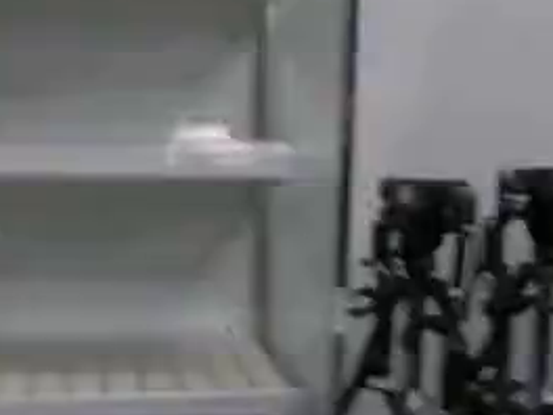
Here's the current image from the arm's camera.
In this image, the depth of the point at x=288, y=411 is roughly 1.0m.
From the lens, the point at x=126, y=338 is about 1.3m away.
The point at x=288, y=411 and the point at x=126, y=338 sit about 0.4m from each other.
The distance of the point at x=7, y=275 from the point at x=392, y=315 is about 0.7m.
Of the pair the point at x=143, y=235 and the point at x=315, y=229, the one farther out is the point at x=143, y=235.
